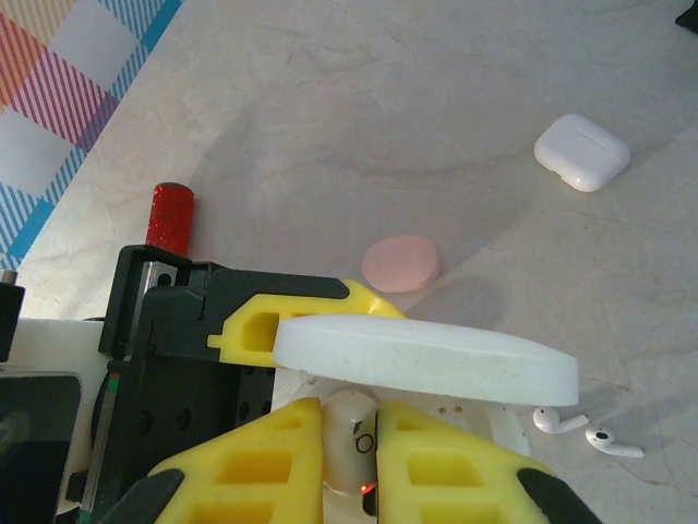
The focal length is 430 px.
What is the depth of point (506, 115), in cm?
35.8
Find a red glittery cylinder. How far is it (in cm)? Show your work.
Position in the image: (169, 213)
Opposite edges: (149, 215), (192, 222)
Size in the image = √((192 − 149)² + (222 − 215)²) = 44 px
True size ≈ 4.1 cm
Distance = focal length × true size ÷ size in the image = 430 × 4.1 ÷ 44 = 40.1 cm
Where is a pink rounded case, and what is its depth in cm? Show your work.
Position in the image: (401, 263)
Opposite edges: (363, 270), (439, 259)
Size in the image = √((439 − 363)² + (270 − 259)²) = 77 px
True size ≈ 6.0 cm
Distance = focal length × true size ÷ size in the image = 430 × 6.0 ÷ 77 = 33.5 cm
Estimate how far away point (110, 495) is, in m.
0.110
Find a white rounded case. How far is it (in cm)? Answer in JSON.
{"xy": [581, 152], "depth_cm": 30.8}
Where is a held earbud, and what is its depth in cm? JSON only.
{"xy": [352, 420], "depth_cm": 8.4}
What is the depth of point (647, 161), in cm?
30.8
